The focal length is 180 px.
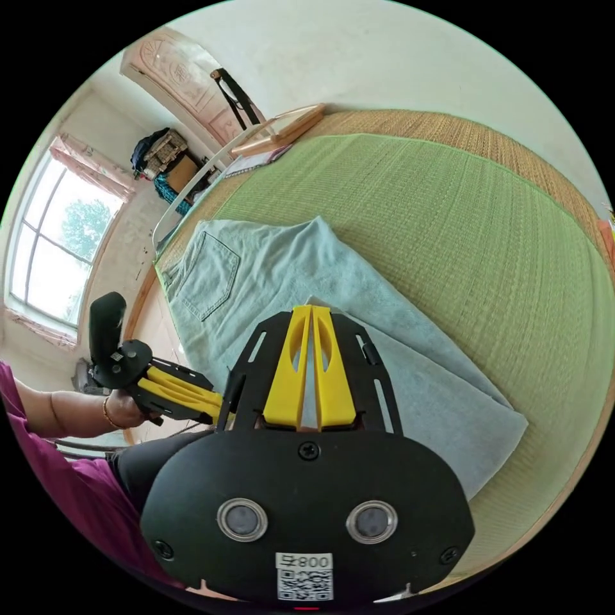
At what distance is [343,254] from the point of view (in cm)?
30.0

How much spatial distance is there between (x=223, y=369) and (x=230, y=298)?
168 mm

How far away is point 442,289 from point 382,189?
0.28 m

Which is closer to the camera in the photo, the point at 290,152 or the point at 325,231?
the point at 325,231

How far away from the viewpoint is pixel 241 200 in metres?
0.60

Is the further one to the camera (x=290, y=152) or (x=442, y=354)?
(x=290, y=152)

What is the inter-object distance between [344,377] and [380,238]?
1.042 feet

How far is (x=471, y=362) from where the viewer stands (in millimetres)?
182

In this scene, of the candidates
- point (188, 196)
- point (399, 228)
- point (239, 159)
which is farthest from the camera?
point (188, 196)

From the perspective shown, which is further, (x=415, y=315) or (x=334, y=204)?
(x=334, y=204)

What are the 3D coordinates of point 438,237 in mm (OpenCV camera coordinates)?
(233, -142, 266)

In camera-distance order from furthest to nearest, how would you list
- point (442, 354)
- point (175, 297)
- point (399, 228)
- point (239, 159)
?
1. point (239, 159)
2. point (175, 297)
3. point (399, 228)
4. point (442, 354)

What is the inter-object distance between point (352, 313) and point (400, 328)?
0.245 feet

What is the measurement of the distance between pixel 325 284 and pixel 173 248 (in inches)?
37.38

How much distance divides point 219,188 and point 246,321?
0.90 metres

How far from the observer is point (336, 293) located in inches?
11.54

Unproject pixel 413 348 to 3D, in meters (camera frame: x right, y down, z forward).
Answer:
(0.138, 0.044, 0.220)

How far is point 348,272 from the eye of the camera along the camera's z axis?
29.2cm

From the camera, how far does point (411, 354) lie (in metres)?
0.22

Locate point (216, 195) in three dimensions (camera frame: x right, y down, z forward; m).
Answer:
(-0.495, -0.629, 0.755)

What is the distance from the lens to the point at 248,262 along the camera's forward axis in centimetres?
41.2

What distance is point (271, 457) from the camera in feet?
0.14

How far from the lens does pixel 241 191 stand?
2.078 ft
